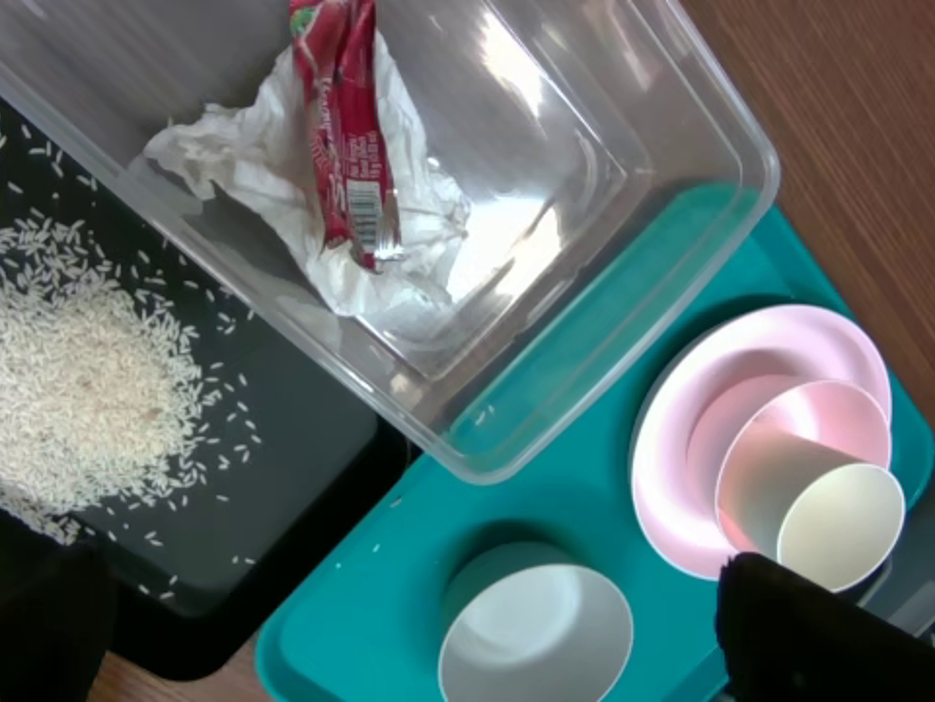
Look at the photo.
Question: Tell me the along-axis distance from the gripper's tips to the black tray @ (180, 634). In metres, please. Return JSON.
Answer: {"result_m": 0.180}

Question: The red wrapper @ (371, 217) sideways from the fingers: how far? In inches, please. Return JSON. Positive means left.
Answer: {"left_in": 0.8}

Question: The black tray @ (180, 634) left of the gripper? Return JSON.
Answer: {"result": true}

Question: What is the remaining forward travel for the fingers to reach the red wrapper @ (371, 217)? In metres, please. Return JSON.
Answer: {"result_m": 0.209}

